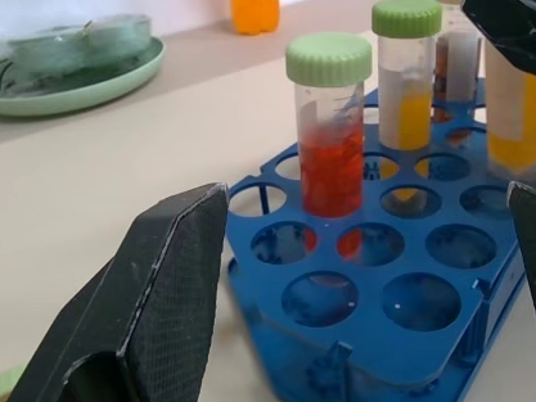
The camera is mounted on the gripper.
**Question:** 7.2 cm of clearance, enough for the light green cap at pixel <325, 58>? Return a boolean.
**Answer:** true

